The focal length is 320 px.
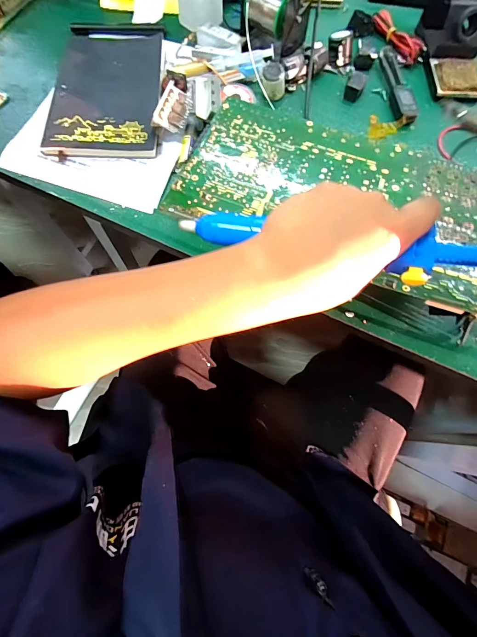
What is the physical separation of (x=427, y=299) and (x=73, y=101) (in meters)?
0.501

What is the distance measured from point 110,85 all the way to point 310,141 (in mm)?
290

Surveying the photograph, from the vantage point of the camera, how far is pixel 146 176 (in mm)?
412

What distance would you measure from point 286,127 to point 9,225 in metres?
1.318

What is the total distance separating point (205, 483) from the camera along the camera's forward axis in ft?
1.215

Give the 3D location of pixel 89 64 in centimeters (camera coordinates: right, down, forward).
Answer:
(-21.2, -36.1, 45.7)

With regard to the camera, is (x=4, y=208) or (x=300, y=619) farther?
(x=4, y=208)

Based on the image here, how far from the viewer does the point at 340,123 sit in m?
0.445

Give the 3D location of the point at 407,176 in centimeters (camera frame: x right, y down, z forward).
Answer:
(19.3, -16.2, 36.6)

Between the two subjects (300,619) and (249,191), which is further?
(249,191)

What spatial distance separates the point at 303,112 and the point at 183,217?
262 mm

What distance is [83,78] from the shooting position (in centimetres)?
44.5

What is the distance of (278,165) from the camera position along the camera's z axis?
14.79 inches

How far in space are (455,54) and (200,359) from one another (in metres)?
0.606

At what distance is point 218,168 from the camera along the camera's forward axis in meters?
0.371

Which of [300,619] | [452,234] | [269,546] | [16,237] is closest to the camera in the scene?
[300,619]

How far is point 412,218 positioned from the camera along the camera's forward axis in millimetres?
199

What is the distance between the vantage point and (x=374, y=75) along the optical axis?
1.592 ft

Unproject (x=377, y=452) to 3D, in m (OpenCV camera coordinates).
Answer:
(0.215, 0.207, 0.495)

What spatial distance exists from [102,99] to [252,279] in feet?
1.338

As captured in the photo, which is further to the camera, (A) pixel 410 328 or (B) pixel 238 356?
(B) pixel 238 356

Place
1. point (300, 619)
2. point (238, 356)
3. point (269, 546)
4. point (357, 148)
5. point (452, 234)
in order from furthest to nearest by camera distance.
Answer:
point (238, 356) > point (357, 148) > point (452, 234) > point (269, 546) > point (300, 619)

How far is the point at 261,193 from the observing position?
35.8cm
